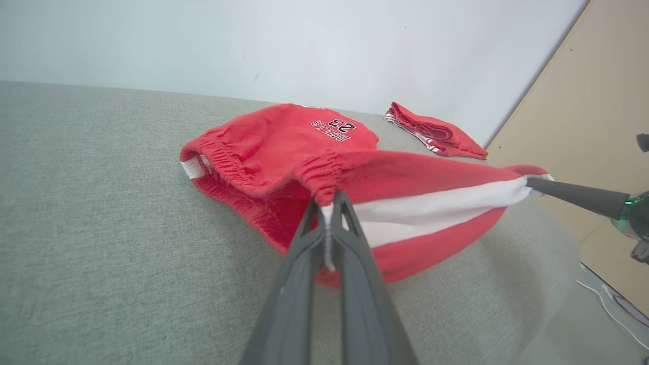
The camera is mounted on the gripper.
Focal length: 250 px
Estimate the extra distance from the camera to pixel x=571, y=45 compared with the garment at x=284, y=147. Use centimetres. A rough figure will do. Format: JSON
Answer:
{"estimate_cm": 68}
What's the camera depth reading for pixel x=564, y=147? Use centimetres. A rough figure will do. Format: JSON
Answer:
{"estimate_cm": 101}
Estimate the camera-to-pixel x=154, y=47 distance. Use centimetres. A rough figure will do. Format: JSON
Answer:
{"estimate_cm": 45}
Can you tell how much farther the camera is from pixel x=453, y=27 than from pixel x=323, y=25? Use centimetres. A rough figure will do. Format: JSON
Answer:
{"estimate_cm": 17}
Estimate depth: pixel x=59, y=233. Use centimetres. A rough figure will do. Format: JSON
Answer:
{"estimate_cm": 15}
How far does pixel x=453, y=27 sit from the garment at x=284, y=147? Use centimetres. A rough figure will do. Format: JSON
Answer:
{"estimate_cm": 78}
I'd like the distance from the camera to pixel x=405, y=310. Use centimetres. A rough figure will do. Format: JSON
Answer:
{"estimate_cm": 20}
